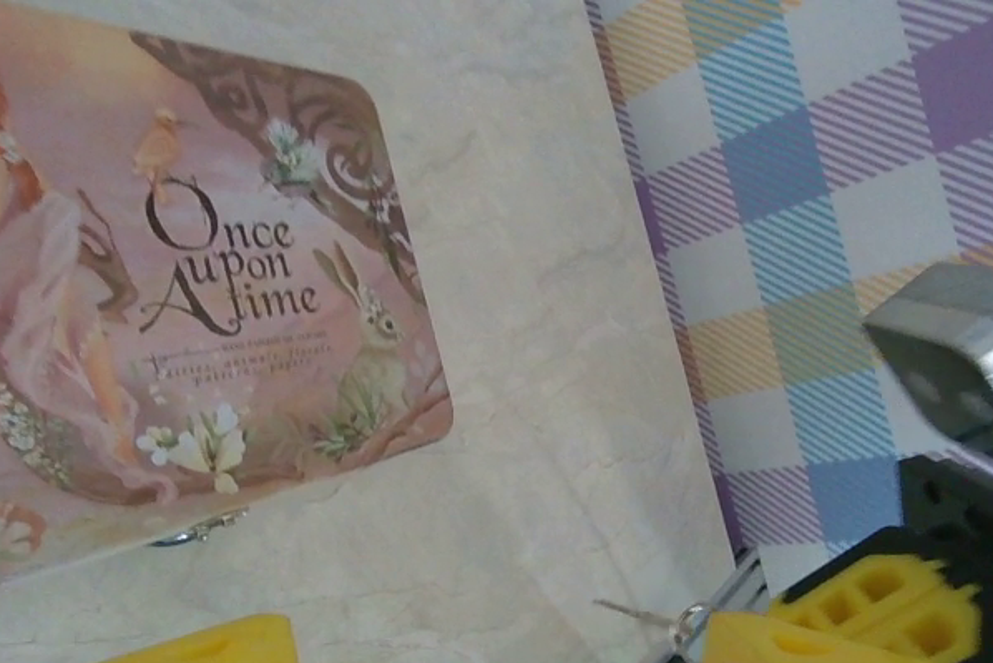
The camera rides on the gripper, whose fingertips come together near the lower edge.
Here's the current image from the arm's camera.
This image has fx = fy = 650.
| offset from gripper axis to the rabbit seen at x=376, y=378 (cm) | 5.2 to the left, then 4.5 down |
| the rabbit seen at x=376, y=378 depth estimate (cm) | 28.9 |
